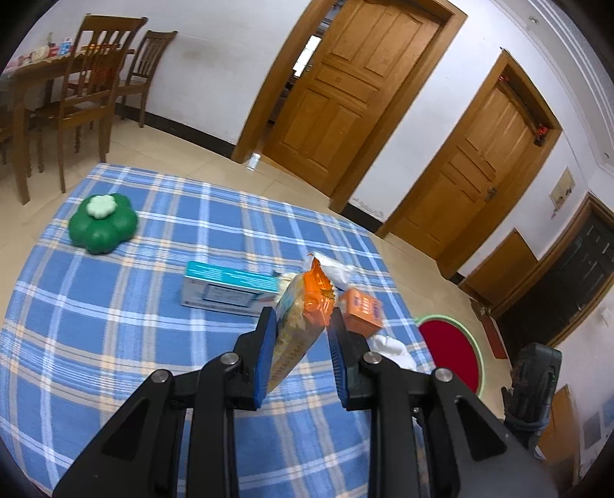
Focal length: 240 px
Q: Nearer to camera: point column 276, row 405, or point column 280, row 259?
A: point column 276, row 405
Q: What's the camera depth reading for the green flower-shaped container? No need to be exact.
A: roughly 19 centimeters
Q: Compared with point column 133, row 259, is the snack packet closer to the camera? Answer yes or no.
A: yes
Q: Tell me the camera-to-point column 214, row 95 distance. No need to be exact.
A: roughly 142 centimeters
